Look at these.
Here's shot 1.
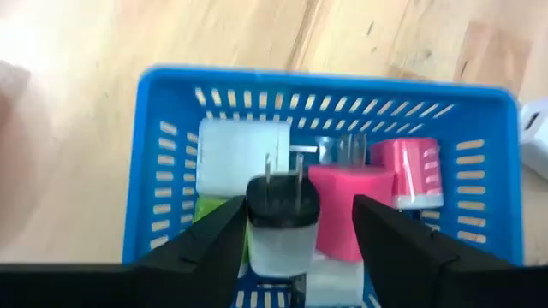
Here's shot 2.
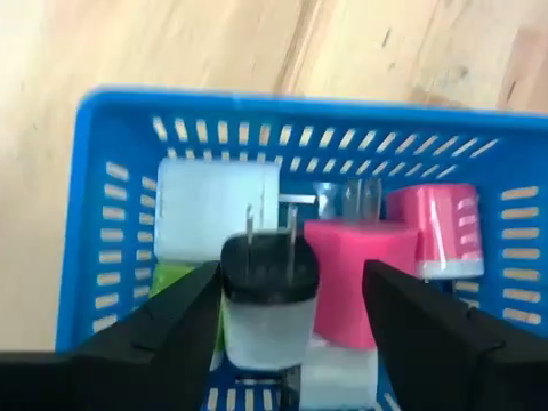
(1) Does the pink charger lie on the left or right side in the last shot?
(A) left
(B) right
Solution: (B)
